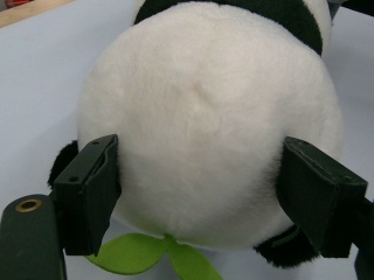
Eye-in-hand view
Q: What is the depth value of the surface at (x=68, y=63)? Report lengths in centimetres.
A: Looks like 25.2 cm.
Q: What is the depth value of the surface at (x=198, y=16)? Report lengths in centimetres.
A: Looks like 11.7 cm.
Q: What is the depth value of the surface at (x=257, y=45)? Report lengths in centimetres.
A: Looks like 11.2 cm.
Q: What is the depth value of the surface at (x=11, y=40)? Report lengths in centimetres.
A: Looks like 26.4 cm.
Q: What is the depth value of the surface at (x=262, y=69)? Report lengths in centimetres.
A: Looks like 10.9 cm.
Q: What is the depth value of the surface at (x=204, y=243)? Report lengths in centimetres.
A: Looks like 11.9 cm.
